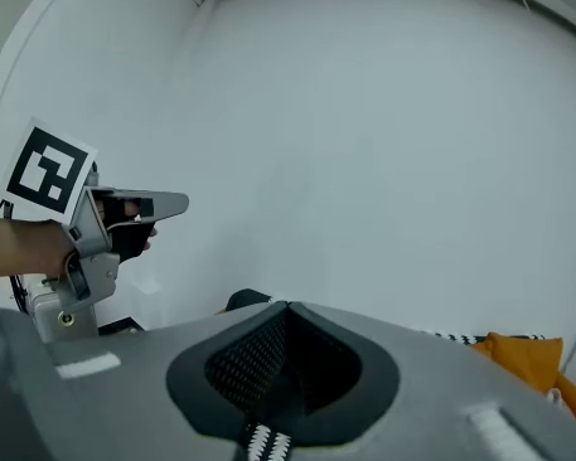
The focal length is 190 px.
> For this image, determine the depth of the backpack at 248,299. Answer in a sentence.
In camera coordinates, the backpack at 248,299 has a depth of 776 millimeters.
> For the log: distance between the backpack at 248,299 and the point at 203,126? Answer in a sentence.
The distance from the backpack at 248,299 to the point at 203,126 is 870 millimeters.
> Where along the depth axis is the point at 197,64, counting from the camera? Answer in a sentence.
The distance between the lens and the point at 197,64 is 862 millimeters.
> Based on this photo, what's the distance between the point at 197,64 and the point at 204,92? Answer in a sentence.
The distance from the point at 197,64 to the point at 204,92 is 277 millimeters.
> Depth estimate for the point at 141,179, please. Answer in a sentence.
The estimated depth of the point at 141,179 from the camera is 1006 millimeters.
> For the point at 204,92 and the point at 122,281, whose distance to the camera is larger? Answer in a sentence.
Between the point at 204,92 and the point at 122,281, the object deeper in the scene is the point at 122,281.
